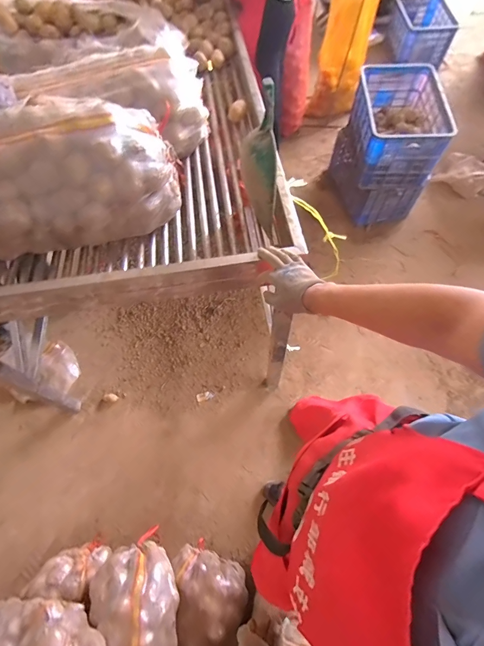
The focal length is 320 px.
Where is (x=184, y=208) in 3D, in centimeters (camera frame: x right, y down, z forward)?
(-15.5, -30.7, 86.3)

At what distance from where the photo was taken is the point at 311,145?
2136 millimetres

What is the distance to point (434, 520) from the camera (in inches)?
8.60

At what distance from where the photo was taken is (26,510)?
1.267 m

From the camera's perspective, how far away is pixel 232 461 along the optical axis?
1.386 meters

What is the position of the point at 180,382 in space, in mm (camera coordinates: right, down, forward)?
(-293, 283, 1526)

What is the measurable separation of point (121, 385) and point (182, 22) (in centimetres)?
153.3

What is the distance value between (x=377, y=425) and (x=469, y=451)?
25.9 centimetres

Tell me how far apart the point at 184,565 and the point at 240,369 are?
779 millimetres

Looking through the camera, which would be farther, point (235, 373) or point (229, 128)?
point (235, 373)

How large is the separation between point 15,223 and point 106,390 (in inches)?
39.48

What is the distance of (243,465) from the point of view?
1.383 metres

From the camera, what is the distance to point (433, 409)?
1482mm

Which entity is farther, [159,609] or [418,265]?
[418,265]

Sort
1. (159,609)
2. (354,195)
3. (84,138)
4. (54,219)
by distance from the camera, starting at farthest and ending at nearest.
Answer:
(354,195), (159,609), (54,219), (84,138)

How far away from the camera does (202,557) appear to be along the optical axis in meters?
1.124

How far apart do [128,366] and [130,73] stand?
1.164m

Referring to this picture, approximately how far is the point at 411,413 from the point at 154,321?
1.368 meters

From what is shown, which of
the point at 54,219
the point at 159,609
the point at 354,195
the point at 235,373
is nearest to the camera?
the point at 54,219

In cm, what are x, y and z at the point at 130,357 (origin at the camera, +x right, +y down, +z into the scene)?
(-55.1, 17.0, 158.6)

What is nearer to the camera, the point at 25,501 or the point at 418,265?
the point at 25,501

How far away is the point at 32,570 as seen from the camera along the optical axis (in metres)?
1.206

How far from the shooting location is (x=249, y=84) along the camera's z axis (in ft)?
3.414
